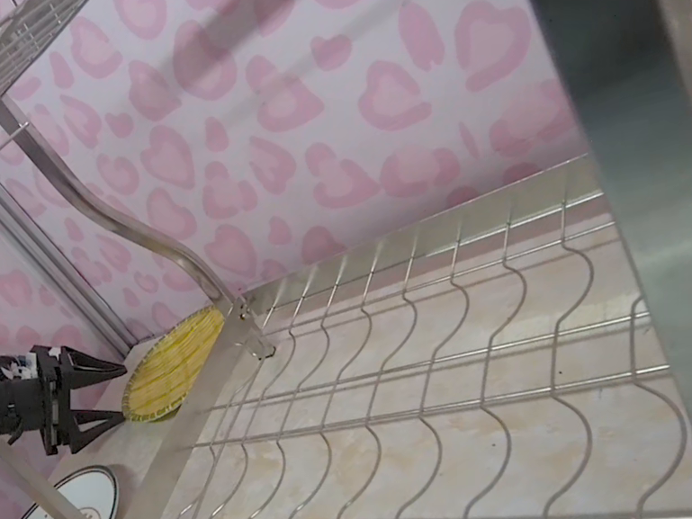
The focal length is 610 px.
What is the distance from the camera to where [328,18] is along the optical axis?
57.3 centimetres

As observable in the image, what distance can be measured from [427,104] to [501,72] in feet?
0.206

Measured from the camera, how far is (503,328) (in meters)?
0.463

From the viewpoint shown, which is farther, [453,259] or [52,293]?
[52,293]

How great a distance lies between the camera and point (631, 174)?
6.23 inches

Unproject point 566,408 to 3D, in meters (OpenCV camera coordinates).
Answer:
(0.126, 0.086, 0.386)

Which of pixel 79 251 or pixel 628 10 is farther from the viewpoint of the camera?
pixel 79 251

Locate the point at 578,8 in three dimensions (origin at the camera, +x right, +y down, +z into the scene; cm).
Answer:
(4.3, -4.4, 14.2)

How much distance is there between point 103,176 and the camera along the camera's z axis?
0.754 m

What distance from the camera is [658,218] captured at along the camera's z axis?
6.46 inches

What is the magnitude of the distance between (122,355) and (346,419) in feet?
1.853

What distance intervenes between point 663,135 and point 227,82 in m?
0.535

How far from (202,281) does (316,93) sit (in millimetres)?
198

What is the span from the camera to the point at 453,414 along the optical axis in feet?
1.403

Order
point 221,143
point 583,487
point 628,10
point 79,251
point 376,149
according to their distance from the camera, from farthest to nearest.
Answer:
point 79,251 > point 221,143 > point 376,149 > point 583,487 > point 628,10

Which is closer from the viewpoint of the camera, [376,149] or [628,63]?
[628,63]

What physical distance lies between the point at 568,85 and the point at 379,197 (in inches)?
20.04

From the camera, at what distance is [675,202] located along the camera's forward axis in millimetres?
160

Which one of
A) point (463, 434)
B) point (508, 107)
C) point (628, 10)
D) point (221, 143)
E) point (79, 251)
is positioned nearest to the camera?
point (628, 10)

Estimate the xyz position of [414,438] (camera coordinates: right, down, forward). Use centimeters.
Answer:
(4.5, 11.8, 42.8)

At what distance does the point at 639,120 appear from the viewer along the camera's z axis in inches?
5.96

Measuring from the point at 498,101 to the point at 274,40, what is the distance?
203 mm

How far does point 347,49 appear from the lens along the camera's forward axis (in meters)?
0.584
